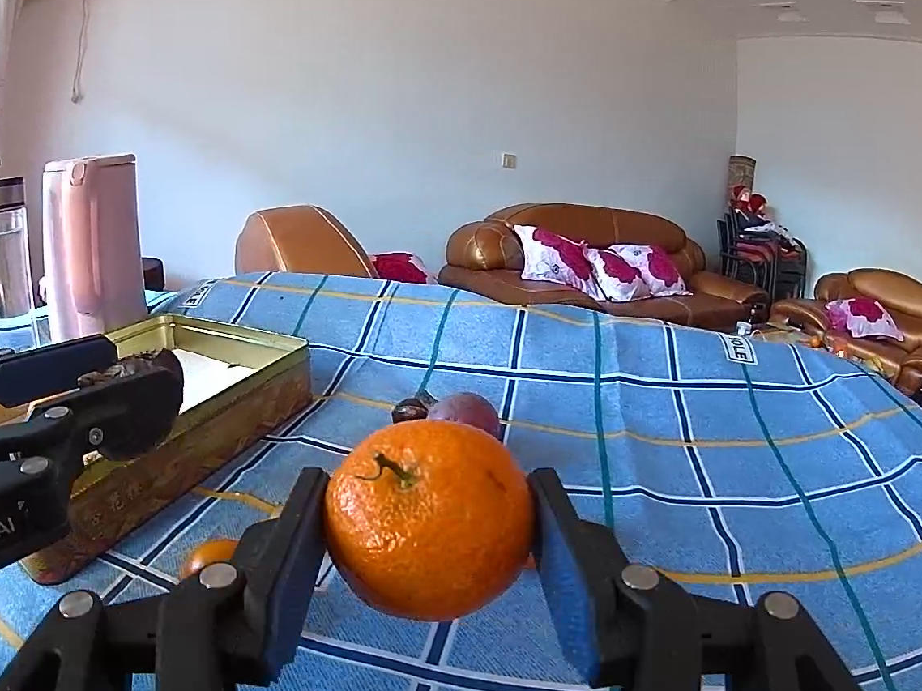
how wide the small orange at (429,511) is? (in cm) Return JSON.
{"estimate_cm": 4.3}

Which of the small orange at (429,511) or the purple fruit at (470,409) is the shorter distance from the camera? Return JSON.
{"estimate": "small orange"}

